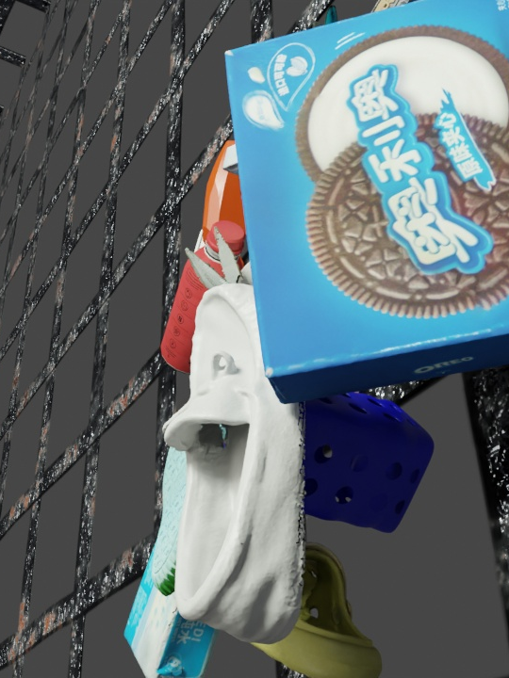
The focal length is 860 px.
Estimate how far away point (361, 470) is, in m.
0.568
